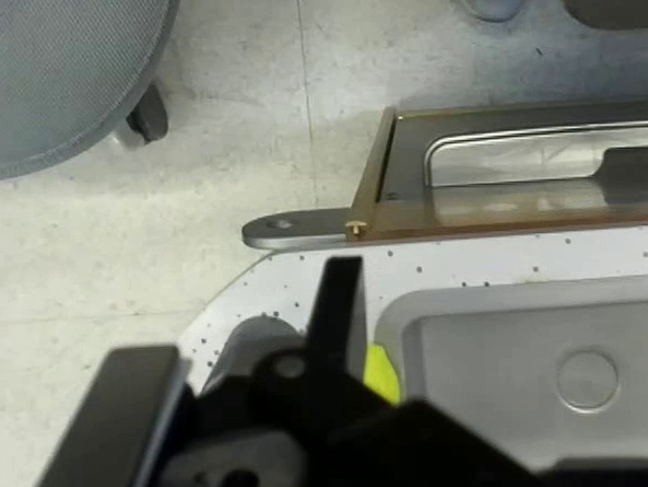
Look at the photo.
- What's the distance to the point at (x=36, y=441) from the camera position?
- roughly 44.4 inches
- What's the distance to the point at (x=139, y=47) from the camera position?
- roughly 20.3 inches
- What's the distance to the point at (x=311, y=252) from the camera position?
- roughly 16.5 inches
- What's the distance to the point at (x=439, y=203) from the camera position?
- roughly 18.7 inches
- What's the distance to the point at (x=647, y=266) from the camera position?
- roughly 15.7 inches
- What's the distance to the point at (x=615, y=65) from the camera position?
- roughly 34.7 inches
